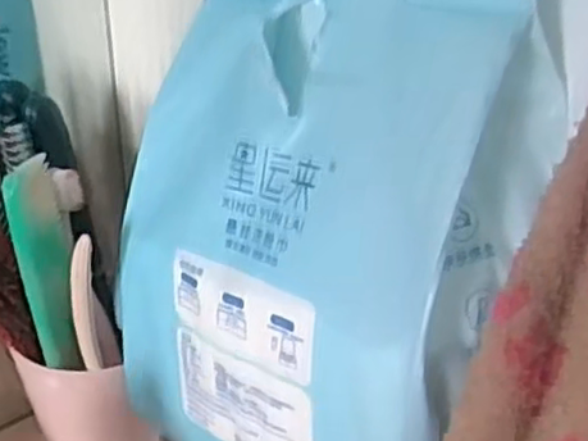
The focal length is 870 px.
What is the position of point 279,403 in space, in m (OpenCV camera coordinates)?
(-0.006, 0.076, 0.356)

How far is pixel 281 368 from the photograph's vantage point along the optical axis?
0.348m

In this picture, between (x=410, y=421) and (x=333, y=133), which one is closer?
(x=410, y=421)

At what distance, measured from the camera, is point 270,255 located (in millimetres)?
351

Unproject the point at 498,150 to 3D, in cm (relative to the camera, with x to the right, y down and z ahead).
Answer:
(7.5, -2.5, 33.1)

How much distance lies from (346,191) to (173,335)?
4.90 inches

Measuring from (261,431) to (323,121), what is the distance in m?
0.134

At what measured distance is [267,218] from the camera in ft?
1.172

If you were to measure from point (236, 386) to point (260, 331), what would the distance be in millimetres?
36

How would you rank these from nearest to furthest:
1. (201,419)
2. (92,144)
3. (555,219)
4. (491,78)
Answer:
(555,219)
(491,78)
(201,419)
(92,144)

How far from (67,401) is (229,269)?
0.175m

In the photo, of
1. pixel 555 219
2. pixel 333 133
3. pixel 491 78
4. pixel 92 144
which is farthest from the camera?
pixel 92 144

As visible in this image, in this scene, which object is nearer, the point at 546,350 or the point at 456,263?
the point at 546,350

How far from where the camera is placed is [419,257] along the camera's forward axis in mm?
299

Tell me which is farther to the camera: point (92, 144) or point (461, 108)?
point (92, 144)

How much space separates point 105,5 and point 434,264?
0.937 ft

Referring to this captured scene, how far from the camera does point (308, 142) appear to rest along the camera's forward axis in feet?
1.146

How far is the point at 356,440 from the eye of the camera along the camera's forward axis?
32.4cm

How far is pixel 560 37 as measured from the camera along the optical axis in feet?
1.038

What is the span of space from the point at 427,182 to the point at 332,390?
0.087 meters

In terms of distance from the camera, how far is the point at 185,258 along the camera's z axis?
1.263ft

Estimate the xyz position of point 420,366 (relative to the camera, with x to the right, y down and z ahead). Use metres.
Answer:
(0.043, 0.050, 0.297)

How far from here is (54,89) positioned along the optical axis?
572 mm
